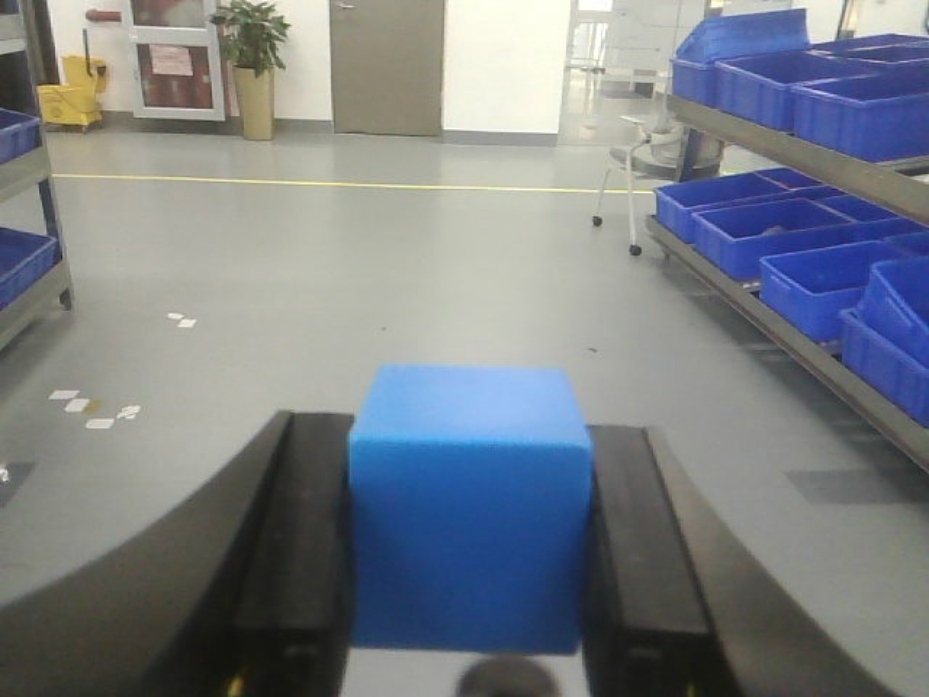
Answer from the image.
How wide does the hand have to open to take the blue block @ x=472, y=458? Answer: 0.1 ft.
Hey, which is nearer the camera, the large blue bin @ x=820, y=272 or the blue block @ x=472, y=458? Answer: The blue block.
